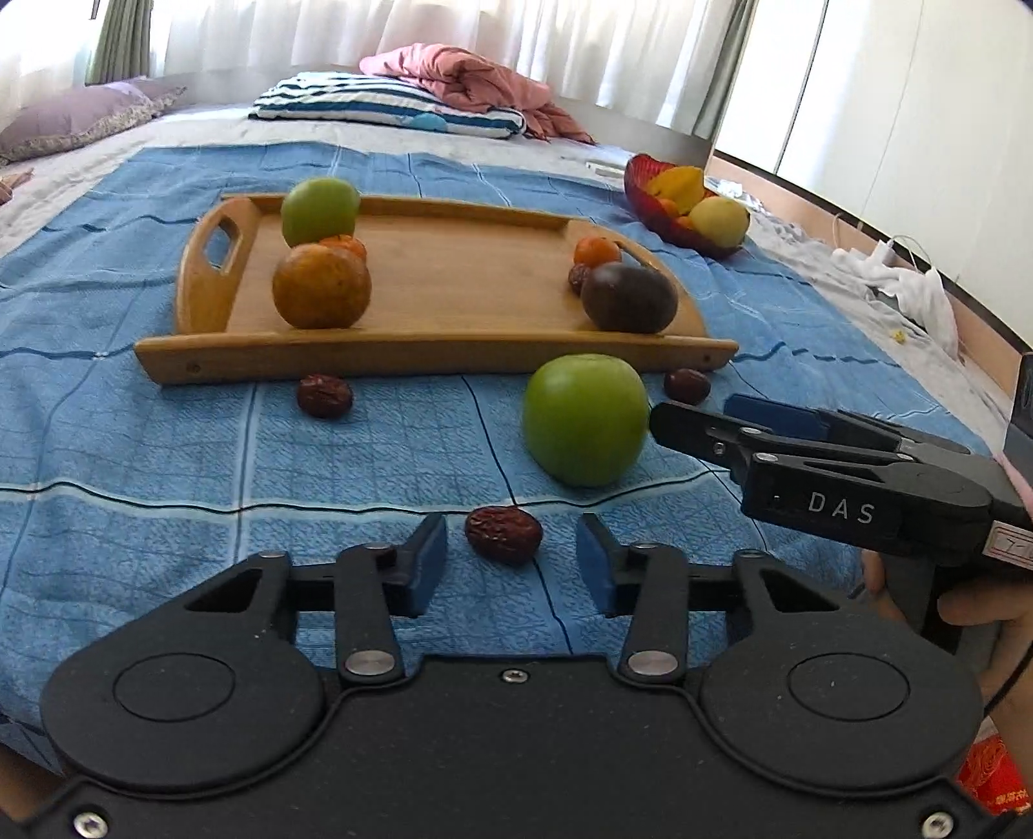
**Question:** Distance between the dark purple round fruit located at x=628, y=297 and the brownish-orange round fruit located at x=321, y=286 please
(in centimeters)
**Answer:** I'd say 18.0 cm.

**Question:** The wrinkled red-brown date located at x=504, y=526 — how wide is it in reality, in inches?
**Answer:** About 1.1 in, judging by the image.

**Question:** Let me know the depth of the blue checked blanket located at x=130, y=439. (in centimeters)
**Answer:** The depth is 15.9 cm.

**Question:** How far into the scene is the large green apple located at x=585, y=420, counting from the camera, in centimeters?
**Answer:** Somewhere near 19.0 cm.

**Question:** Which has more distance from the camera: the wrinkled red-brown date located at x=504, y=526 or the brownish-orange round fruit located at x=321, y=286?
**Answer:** My answer is the brownish-orange round fruit.

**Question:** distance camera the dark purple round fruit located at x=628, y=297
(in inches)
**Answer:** Estimated at 11.4 in.

